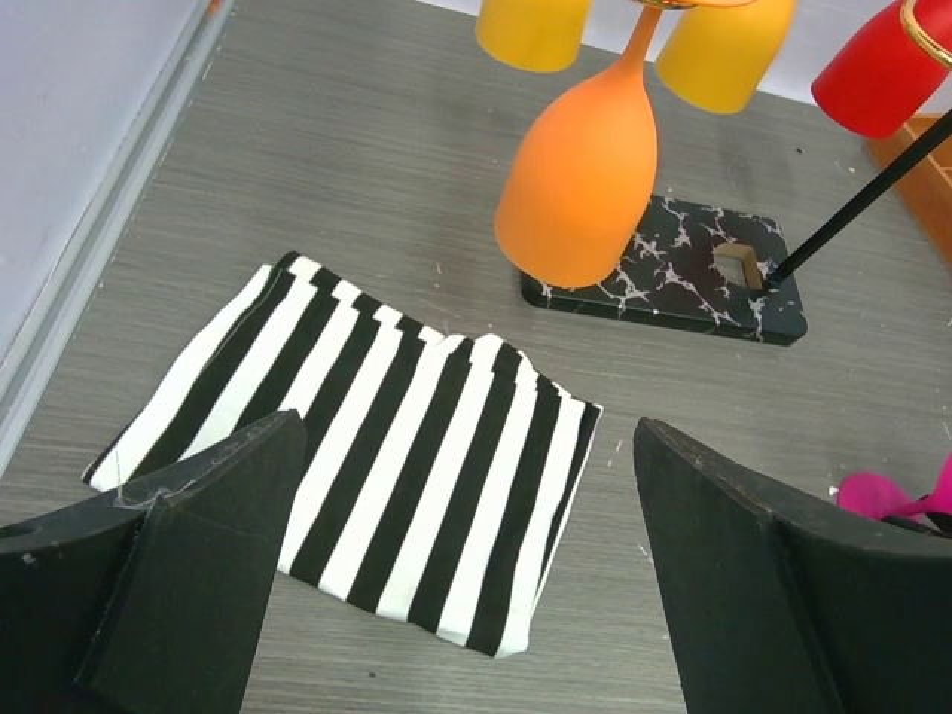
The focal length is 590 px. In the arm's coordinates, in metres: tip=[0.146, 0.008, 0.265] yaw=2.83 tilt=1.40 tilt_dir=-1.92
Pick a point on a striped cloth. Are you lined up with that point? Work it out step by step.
Striped cloth: at (448, 452)
Where the gripper would land if lowered vertically: (396, 579)
Error right in the image ≈ 0.030 m
Error up in the image ≈ 0.085 m
Image right, in the arm's axes = (cos(yaw), sin(yaw)) = (cos(2.83), sin(2.83)) = (-0.952, 0.307)
Image up, in the arm's axes = (-sin(yaw), cos(yaw)) = (-0.307, -0.952)
Move = error right * image right + error up * image up = 0.030 * (-0.952, 0.307) + 0.085 * (-0.307, -0.952) = (-0.055, -0.072) m
Goal = tip + move = (0.146, 0.008) + (-0.055, -0.072) = (0.091, -0.064) m
Distance to move = sqrt((-0.055)^2 + (-0.072)^2) = 0.091 m
Lined up (within 0.02 m)? 0.091 >= 0.02, so no
